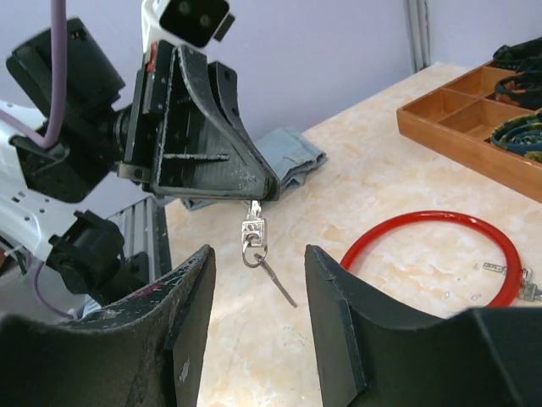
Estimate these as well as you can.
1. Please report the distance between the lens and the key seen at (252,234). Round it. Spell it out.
eighteen centimetres
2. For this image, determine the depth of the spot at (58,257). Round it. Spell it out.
forty-one centimetres
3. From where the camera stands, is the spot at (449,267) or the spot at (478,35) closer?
the spot at (449,267)
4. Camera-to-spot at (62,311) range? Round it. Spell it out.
fifty-four centimetres
